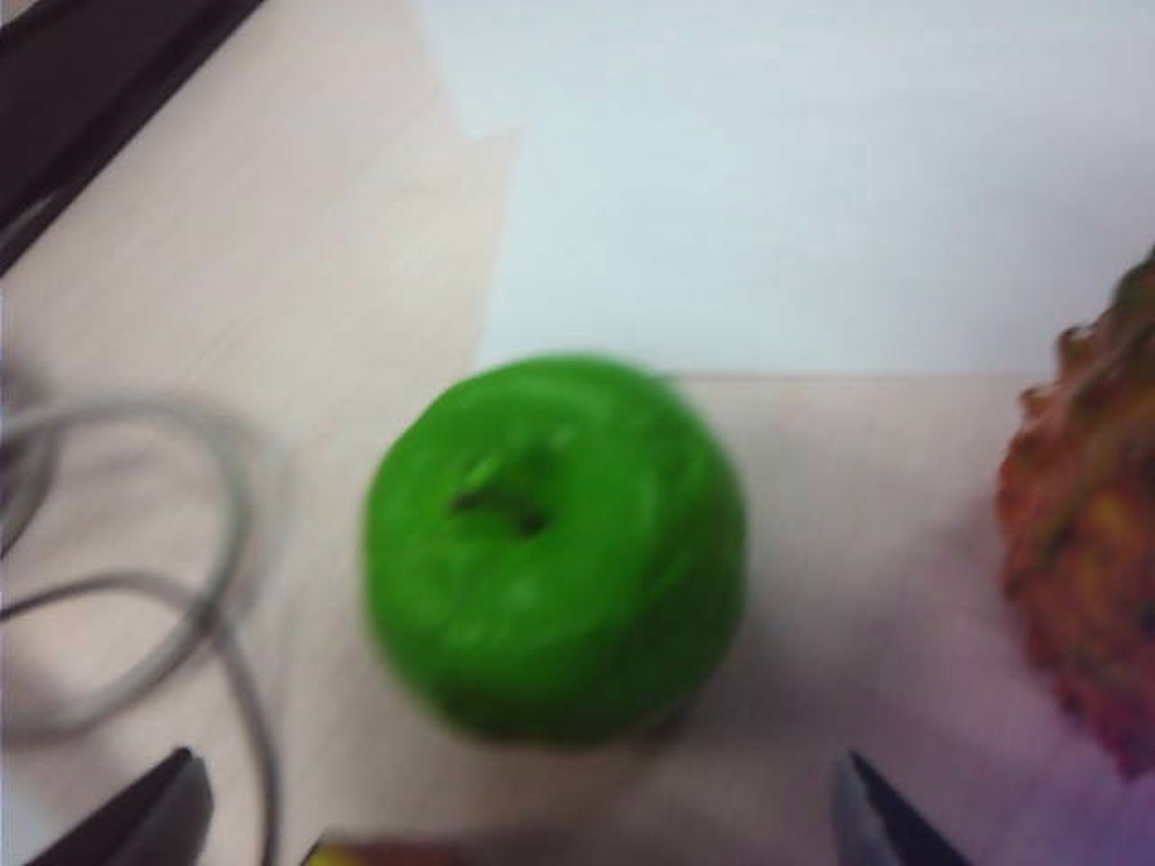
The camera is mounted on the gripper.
Express the location of the pineapple relative to the camera as a 3D vector in m, with the axes being x right, y down, z forward. Answer: (0.078, 0.007, 0.134)
Tell me the coordinates of the apple in the camera's frame of reference, where the axes are x right, y down, z forward, in m. Answer: (-0.007, 0.015, 0.150)
